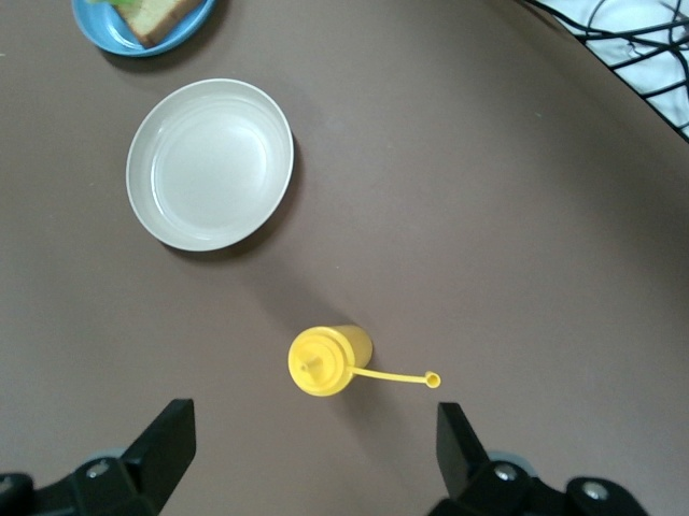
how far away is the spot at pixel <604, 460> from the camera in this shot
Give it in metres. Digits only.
0.370
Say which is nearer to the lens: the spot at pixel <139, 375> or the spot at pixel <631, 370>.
spot at pixel <631, 370>
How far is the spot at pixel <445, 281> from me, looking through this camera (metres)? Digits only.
0.418
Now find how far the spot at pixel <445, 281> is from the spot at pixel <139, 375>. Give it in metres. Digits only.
0.349
